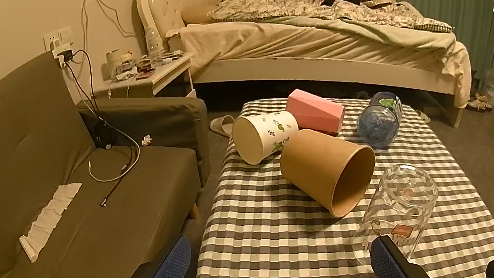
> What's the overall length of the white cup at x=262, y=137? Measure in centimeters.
about 10.0 cm
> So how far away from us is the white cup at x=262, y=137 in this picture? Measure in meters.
about 0.335 m
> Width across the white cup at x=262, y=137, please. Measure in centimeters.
about 5.9 cm
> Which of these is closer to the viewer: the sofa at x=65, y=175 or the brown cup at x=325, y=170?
the brown cup
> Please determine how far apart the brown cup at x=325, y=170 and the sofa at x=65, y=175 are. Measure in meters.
about 0.913 m
